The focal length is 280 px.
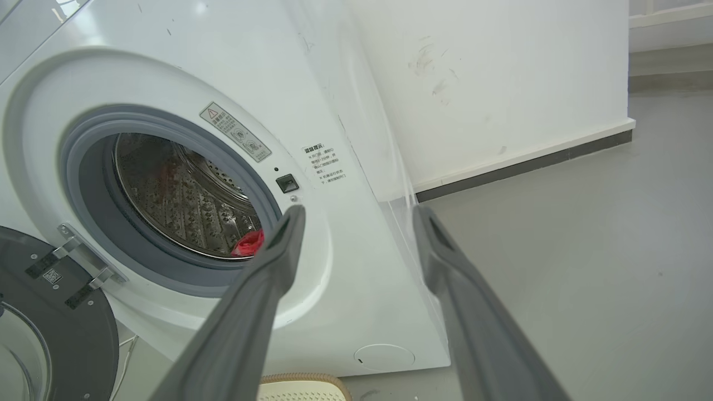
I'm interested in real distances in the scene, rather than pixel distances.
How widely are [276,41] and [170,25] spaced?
0.325 feet

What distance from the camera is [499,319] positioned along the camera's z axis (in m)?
0.064

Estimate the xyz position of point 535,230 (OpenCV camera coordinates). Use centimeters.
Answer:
(47.8, 8.8, 71.9)

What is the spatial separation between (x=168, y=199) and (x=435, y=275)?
2.514 feet

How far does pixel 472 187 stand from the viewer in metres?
0.973

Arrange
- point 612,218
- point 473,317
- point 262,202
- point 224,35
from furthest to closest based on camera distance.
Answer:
point 612,218, point 262,202, point 224,35, point 473,317

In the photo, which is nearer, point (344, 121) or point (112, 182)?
point (344, 121)

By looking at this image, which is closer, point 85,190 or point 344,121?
point 344,121

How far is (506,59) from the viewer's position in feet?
2.407

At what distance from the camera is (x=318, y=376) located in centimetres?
47.5

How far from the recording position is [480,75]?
30.15 inches

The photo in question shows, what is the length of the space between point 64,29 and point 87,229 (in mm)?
320

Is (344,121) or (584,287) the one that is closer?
(344,121)

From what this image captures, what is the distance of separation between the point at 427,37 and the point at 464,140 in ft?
1.075

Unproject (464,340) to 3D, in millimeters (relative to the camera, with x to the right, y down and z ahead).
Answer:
(26, 35, 65)

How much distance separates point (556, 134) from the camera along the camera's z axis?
0.827 meters

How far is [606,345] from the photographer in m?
0.459

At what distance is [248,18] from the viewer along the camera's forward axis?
23.3 centimetres

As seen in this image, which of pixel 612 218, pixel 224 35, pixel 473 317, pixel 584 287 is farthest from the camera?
pixel 612 218

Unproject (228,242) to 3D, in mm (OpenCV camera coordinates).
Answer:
(-349, 125, 756)

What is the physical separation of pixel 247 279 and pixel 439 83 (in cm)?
84.8

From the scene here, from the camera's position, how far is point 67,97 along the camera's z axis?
308mm

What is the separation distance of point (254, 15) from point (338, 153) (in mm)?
143
